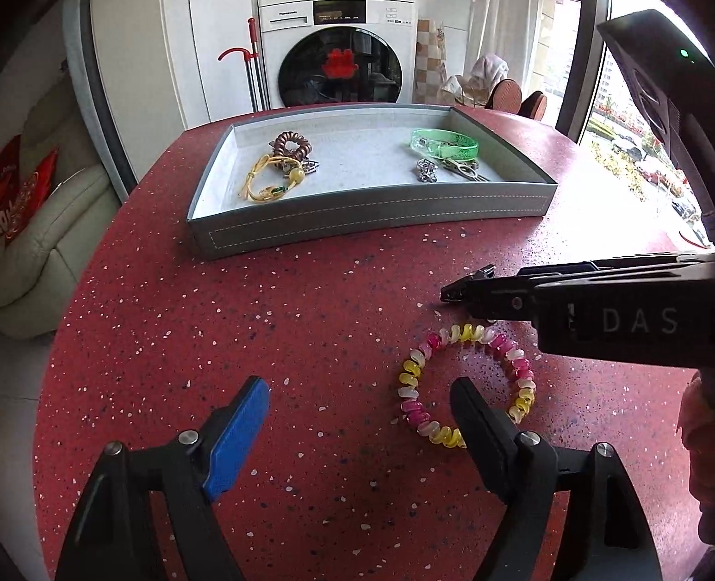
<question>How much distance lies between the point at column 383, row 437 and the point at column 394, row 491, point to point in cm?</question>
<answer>Estimated: 2.5 centimetres.</answer>
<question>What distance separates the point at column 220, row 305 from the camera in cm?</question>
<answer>Estimated at 15.8 centimetres.</answer>
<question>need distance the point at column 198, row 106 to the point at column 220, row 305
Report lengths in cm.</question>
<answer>My estimate is 107.2 centimetres.</answer>
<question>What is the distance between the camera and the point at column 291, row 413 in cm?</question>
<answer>It's about 12.0 centimetres away.</answer>
